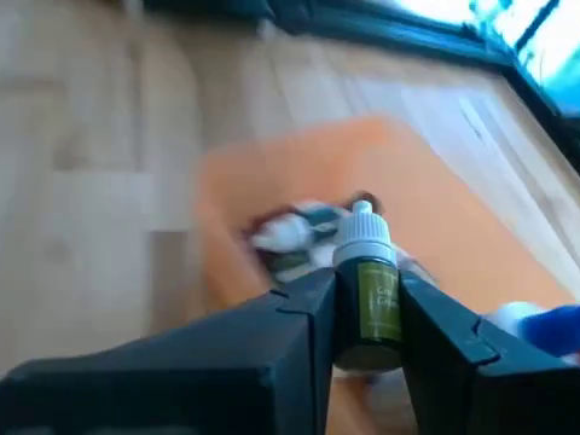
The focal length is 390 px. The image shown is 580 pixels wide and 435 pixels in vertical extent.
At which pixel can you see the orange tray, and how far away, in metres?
(469, 259), 0.260 metres

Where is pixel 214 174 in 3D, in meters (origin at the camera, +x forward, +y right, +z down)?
(0.242, -0.044, -0.026)

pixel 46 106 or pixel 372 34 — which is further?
pixel 372 34

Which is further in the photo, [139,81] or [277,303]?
[139,81]

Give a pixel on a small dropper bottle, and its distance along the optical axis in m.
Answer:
(369,294), 0.091 m

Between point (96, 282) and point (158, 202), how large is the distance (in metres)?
0.053

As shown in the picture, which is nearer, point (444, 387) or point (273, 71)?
point (444, 387)

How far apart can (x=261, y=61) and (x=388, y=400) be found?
276mm

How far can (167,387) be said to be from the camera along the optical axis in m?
0.037

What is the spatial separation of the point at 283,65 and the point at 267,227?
190 millimetres

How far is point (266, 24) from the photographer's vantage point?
0.342 meters

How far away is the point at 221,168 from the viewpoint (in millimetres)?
247

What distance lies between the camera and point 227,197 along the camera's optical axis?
23.5 cm

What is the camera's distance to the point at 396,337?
0.085 meters

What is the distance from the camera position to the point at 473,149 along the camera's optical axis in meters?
0.345

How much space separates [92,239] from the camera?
198 millimetres

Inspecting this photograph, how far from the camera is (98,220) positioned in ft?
0.669

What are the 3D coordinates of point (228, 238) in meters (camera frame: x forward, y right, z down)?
(0.216, -0.032, 0.011)

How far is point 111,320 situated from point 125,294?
1.3cm
